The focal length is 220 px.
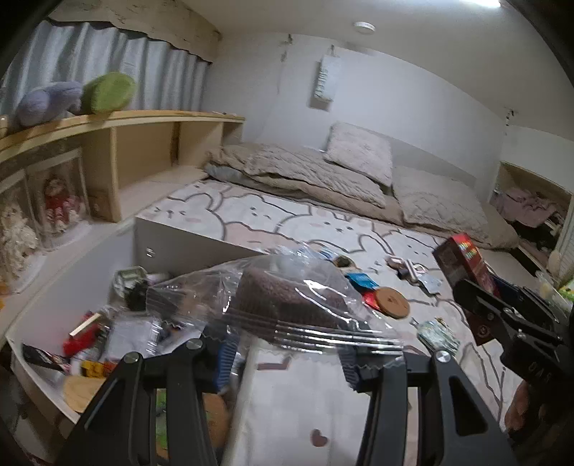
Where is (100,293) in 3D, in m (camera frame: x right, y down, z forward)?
(-0.292, 0.076, 0.252)

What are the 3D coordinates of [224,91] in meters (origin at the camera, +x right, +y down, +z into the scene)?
(-0.389, -0.993, 1.126)

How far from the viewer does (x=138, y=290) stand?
0.811 feet

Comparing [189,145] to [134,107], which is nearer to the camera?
[134,107]

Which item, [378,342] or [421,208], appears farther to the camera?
[421,208]

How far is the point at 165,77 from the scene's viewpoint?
724 mm

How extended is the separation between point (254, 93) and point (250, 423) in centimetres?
149.5

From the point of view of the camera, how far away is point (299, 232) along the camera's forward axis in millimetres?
697

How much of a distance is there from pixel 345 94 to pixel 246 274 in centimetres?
139.0

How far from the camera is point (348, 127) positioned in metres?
1.089

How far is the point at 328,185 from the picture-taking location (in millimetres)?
941

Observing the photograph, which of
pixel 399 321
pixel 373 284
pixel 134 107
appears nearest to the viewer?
pixel 399 321

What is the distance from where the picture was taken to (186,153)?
3.318ft

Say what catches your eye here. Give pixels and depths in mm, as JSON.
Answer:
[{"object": "blue packet", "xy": [360, 279], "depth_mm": 485}, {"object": "clip", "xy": [412, 269], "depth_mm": 549}, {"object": "cork coaster", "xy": [390, 303], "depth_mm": 440}, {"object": "white container", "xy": [187, 244], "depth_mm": 332}, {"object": "patterned pouch", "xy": [437, 333], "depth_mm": 343}]

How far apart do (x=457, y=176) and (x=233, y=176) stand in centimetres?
150.3

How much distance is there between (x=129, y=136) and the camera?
2.065ft

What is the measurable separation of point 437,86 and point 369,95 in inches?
20.76

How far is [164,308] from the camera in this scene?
67 mm
